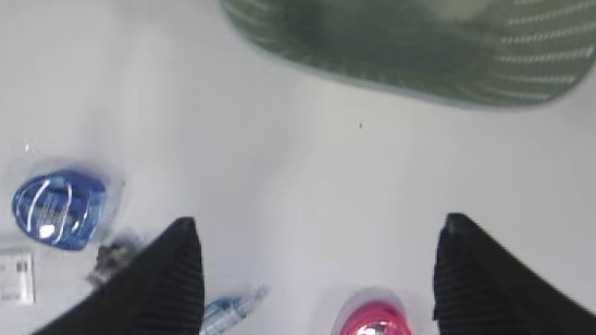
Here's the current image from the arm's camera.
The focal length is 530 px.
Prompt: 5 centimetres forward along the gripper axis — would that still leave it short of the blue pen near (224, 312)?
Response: yes

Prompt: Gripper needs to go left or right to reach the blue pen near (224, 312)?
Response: Should be left.

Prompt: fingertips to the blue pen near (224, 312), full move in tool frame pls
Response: Move 4.5 centimetres to the left, 13.0 centimetres down and 11.0 centimetres forward.

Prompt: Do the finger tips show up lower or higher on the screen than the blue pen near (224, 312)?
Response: In the photo, the finger tips appear higher than the blue pen near (224, 312).

